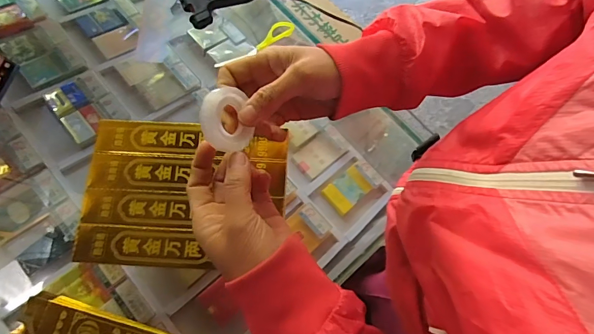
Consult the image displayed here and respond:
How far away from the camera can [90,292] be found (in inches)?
19.23

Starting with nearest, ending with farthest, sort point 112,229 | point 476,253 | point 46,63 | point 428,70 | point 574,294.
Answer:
point 574,294 < point 476,253 < point 428,70 < point 112,229 < point 46,63

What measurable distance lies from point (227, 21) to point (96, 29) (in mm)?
242

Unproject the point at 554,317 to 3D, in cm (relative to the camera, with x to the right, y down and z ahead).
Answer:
(11.9, 7.0, 18.5)

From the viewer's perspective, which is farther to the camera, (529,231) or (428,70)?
(428,70)

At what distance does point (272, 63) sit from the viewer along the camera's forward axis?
1.020 ft

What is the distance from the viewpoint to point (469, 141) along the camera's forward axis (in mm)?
287

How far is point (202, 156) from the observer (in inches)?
12.61

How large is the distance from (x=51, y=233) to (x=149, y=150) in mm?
208

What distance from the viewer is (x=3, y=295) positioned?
475 millimetres

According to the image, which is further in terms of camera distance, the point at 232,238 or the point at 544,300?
the point at 232,238

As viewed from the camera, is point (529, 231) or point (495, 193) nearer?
point (529, 231)

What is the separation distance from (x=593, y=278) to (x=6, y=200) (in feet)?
2.092

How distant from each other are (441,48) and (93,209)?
40.3 cm

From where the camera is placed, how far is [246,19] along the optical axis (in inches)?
29.02

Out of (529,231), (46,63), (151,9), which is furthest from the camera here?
(46,63)

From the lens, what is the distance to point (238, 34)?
725 mm

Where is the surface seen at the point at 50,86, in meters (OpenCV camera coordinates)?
(-0.404, -0.131, 0.588)

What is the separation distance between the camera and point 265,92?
11.52 inches

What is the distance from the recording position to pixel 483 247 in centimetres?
23.1

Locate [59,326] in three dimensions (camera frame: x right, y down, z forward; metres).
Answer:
(-0.266, 0.178, 0.419)

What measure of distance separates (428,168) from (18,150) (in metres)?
0.554

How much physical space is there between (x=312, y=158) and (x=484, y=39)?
40.0 cm
